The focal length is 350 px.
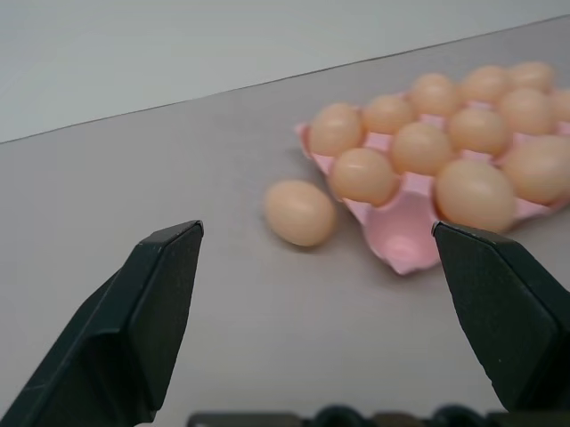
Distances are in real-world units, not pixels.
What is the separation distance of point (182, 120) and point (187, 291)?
0.834 feet

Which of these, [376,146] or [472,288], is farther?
[376,146]

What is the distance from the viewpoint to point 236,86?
34.8 centimetres

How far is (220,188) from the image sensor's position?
0.253 m

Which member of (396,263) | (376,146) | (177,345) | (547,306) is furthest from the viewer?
(376,146)

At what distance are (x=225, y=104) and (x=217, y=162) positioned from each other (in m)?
0.083

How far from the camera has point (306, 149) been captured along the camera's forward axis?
248mm

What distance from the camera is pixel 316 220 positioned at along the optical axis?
201mm

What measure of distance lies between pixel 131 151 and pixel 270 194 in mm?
146

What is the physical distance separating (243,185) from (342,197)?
0.080 meters

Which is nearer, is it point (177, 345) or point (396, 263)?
point (177, 345)

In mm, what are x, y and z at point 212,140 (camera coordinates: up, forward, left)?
(63, 291, 61)

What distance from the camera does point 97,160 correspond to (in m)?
0.276

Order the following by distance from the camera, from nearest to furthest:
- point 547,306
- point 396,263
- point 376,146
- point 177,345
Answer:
point 547,306 < point 177,345 < point 396,263 < point 376,146

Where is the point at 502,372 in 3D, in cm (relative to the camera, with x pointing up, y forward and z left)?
(-3.3, 7.2, -4.5)

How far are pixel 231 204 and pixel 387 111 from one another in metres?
0.126

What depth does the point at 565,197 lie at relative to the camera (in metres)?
0.203

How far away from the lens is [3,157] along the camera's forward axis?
0.281 m

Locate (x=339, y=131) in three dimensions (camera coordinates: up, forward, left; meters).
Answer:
(0.056, 0.233, -0.036)

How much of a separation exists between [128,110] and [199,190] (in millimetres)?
135

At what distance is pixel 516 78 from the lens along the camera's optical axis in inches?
11.22

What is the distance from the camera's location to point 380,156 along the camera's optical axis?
0.215 metres
